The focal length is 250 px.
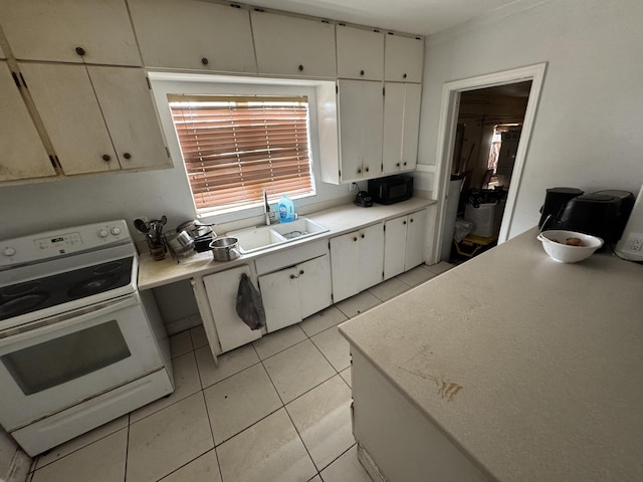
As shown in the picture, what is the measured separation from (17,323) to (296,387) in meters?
1.51

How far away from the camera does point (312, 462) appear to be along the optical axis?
1.35 metres

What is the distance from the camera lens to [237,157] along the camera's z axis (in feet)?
7.08

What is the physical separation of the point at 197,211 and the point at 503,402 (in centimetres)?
219

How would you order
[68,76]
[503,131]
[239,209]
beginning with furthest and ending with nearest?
[503,131]
[239,209]
[68,76]

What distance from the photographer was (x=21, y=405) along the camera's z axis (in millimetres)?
1291

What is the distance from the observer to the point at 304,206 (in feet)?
8.50

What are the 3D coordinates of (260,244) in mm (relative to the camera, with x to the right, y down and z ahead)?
(-562, 32, 2336)

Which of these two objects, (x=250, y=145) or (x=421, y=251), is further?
(x=421, y=251)

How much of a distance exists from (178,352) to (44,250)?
1145 mm

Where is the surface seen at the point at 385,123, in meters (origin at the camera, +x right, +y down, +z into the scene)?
(0.62, -1.14, 2.44)

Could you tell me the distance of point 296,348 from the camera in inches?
81.4

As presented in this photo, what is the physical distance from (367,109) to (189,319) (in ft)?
8.24

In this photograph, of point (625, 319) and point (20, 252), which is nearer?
point (625, 319)

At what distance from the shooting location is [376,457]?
112 cm

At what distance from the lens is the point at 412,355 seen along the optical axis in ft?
2.73

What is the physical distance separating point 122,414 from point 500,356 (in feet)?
6.93

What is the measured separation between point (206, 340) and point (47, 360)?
1.00 metres

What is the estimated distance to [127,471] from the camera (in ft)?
4.47

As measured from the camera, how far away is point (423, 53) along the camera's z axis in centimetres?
246

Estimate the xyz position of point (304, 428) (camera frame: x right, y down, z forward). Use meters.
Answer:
(-0.10, 1.12, 1.51)

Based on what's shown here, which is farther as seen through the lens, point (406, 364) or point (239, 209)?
point (239, 209)

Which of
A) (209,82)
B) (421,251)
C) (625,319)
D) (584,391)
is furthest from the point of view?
(421,251)
